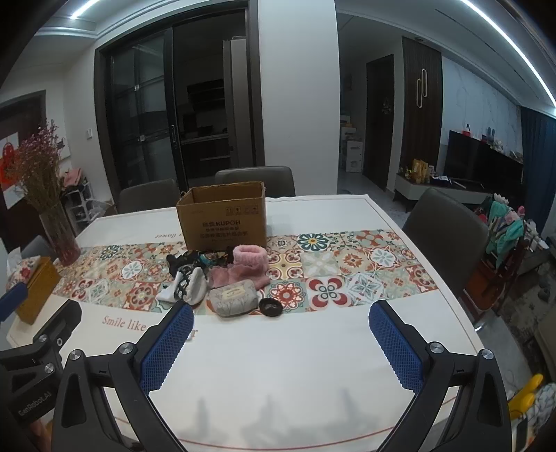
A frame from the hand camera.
hey which is further back, the open cardboard box near (222, 217) or the grey fabric pouch near (233, 301)
the open cardboard box
In this image, is the grey fabric pouch near (233, 301) narrower than 8 cm? True or false?
false
